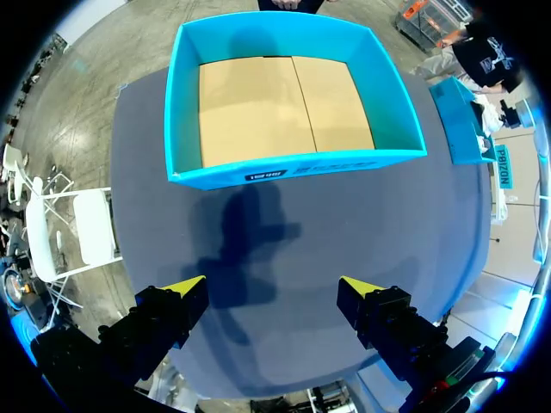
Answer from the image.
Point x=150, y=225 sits 298mm from the camera.
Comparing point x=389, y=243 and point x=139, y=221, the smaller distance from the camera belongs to point x=139, y=221.
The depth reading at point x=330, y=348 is 359mm.
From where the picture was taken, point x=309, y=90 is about 317mm away.
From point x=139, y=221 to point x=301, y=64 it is 486mm.
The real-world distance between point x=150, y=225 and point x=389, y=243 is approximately 519mm.
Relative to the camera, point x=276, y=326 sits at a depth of 339mm.
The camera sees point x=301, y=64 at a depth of 310mm.
